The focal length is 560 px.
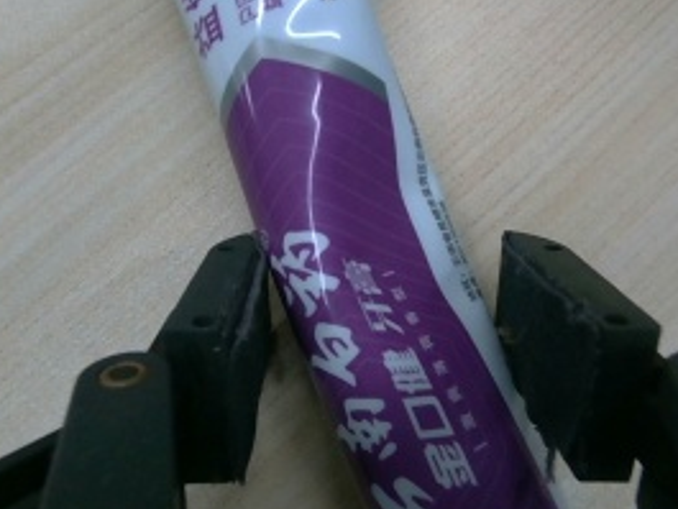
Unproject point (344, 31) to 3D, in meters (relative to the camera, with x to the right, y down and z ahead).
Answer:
(0.001, -0.038, 0.092)

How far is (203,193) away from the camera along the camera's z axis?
11.3 cm

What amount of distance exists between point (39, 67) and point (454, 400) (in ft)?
0.350

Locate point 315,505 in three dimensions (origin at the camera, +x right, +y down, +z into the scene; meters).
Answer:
(-0.004, 0.047, 0.105)

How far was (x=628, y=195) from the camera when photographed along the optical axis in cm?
11.5

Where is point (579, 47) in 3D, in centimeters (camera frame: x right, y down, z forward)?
(5.3, -4.5, 12.0)

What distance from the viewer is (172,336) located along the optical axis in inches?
2.66

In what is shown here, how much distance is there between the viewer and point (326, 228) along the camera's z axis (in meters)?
0.081

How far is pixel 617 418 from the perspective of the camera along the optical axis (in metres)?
0.070

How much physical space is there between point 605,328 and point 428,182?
0.034m

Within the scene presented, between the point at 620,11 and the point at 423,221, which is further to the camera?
the point at 620,11

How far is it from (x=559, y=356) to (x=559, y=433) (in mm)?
11

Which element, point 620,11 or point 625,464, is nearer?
point 625,464

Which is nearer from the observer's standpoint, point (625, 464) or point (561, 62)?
point (625, 464)

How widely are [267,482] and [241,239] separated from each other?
0.047 m

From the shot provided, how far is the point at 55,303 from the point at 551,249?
9.2cm

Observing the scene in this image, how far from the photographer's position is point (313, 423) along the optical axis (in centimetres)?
10.7

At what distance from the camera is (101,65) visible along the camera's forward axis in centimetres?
11.6

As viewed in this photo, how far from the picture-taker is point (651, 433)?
0.220 feet

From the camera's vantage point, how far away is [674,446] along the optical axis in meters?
0.061
